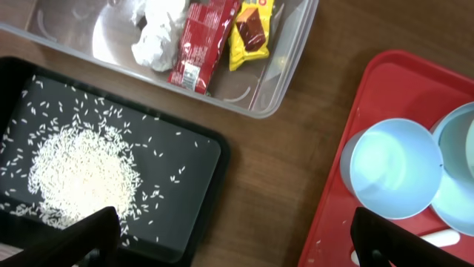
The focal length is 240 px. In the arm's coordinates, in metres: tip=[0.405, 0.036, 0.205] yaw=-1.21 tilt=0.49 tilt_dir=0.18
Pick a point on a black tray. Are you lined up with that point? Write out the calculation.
Black tray: at (187, 211)
Going straight down, the gripper lands at: (220, 165)
Error right in the image ~ -0.040 m
Error up in the image ~ -0.056 m
Image right, in the arm's axes = (cos(yaw), sin(yaw)) = (cos(-1.21), sin(-1.21)) = (0.353, -0.936)
Image up, in the arm's axes = (-sin(yaw), cos(yaw)) = (0.936, 0.353)
Move = error right * image right + error up * image up = -0.040 * (0.353, -0.936) + (-0.056) * (0.936, 0.353) = (-0.067, 0.018) m
New position = tip + move = (0.405, 0.036) + (-0.067, 0.018) = (0.338, 0.054) m
Length of the move = sqrt((-0.067)**2 + 0.018**2) = 0.069 m
Lined up (within 0.02 m)? 0.069 >= 0.02, so no
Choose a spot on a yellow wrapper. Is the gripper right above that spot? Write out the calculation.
Yellow wrapper: at (250, 29)
Going straight down, the gripper lands at: (220, 165)
Error right in the image ~ 0.030 m
Error up in the image ~ 0.155 m
Image right, in the arm's axes = (cos(yaw), sin(yaw)) = (cos(-1.21), sin(-1.21)) = (0.353, -0.936)
Image up, in the arm's axes = (-sin(yaw), cos(yaw)) = (0.936, 0.353)
Move = error right * image right + error up * image up = 0.030 * (0.353, -0.936) + 0.155 * (0.936, 0.353) = (0.156, 0.027) m
New position = tip + move = (0.405, 0.036) + (0.156, 0.027) = (0.561, 0.063) m
Length of the move = sqrt(0.156**2 + 0.027**2) = 0.158 m
Lined up (within 0.02 m)? 0.158 >= 0.02, so no
